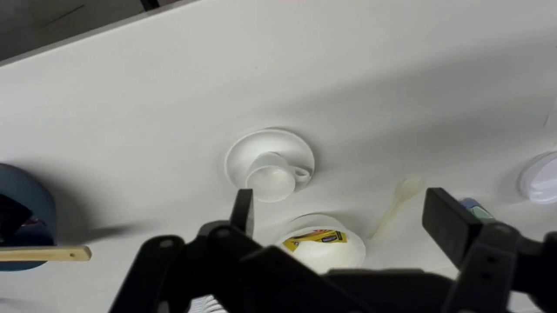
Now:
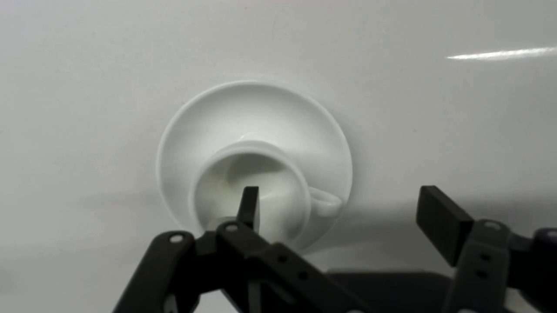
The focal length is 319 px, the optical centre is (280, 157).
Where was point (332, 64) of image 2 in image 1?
[295, 109]
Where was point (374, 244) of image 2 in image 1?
[332, 178]
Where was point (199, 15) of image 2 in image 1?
[229, 102]
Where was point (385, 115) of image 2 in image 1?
[325, 125]
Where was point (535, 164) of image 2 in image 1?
[404, 132]
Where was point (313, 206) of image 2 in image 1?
[297, 175]
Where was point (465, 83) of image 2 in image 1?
[361, 105]
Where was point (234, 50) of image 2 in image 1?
[248, 112]
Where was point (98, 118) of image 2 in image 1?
[192, 150]
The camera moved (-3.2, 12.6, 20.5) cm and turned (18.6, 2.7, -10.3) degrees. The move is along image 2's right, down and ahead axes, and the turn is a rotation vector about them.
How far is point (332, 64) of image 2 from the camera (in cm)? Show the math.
In image 1: (295, 109)
Lens distortion: small
Corrected for the turn = (295, 109) rotated by (-18.6, -2.7, 10.3) degrees = (279, 215)
Disparity in y = 215 − 64 = 151 px
Pixels from centre = 215 − 157 = 58 px
Depth = (focal length × move down − pixels from centre × move ahead) ÷ disparity = (319 × 12.6 − 58 × 20.5) ÷ 151 = (4019.4 − 1189) ÷ 151 = 2830.4 ÷ 151 = 18.7 cm
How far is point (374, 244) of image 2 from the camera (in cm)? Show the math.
In image 1: (332, 178)
Lens distortion: small
Corrected for the turn = (332, 178) rotated by (-18.6, -2.7, 10.3) degrees = (306, 296)
Disparity in x = 306 − 374 = -68 px
Pixels from centre = 306 − 280 = 26 px
Depth = (focal length × move right − pixels from centre × move ahead) ÷ disparity = (319 × (-3.2) − 26 × 20.5) ÷ (-68) = (-1020.8 − 533) ÷ (-68) = -1553.8 ÷ (-68) = 22.8 cm
